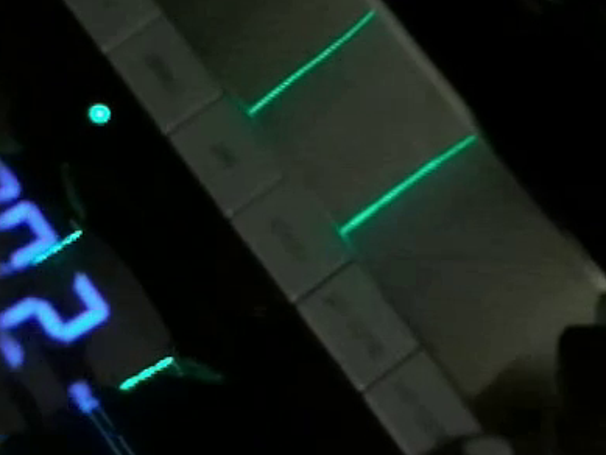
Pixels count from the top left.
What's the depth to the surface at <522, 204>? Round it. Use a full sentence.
The surface at <522, 204> lies at roughly 18 cm from the camera.
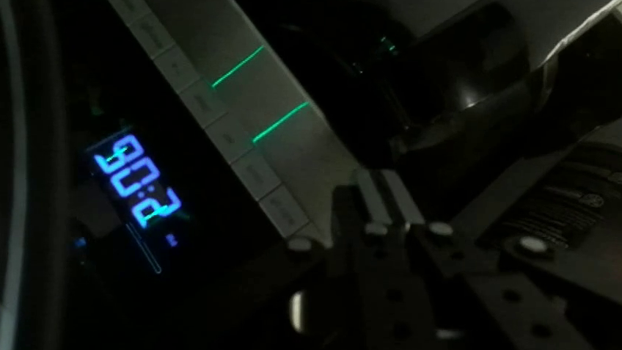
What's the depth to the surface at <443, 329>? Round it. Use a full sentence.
The surface at <443, 329> lies at roughly 11 cm from the camera.
